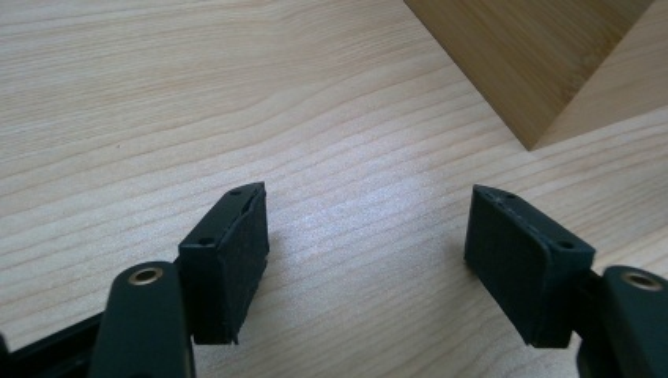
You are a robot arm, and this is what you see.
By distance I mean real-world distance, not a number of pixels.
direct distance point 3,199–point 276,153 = 9.3cm
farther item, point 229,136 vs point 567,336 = point 229,136
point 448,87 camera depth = 14.6cm
